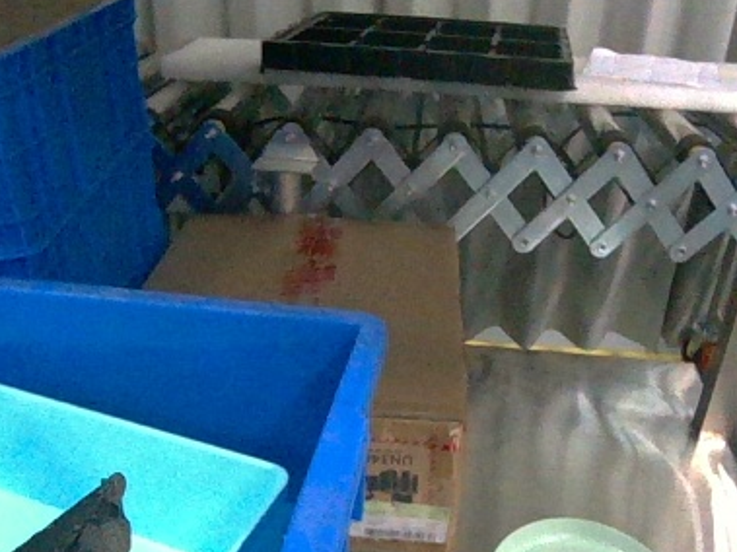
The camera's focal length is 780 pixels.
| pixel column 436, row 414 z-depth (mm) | 725 |
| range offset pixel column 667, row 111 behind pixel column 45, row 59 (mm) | 509 |
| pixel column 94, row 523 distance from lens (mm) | 87 |
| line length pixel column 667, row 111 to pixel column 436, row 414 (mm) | 724 |
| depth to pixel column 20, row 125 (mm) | 649 |
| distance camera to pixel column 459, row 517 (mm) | 844 |
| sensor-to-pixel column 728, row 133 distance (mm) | 1162 |
